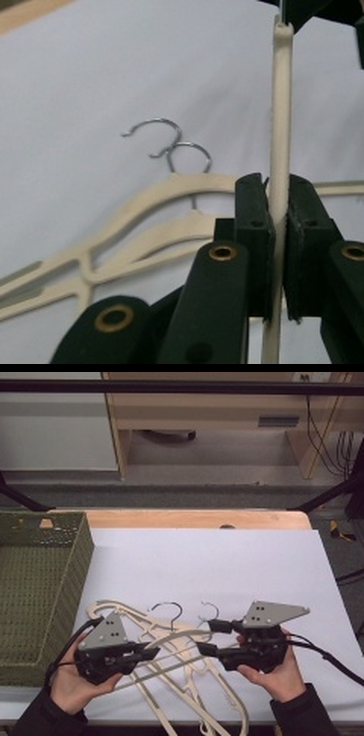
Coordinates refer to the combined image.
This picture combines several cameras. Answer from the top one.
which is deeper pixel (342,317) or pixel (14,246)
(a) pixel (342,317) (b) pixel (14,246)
(b) pixel (14,246)
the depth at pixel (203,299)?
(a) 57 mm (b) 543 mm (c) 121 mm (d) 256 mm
(a) 57 mm
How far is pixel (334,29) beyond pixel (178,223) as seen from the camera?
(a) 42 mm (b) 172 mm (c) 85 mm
(b) 172 mm
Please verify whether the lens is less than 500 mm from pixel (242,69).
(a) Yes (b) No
(a) Yes
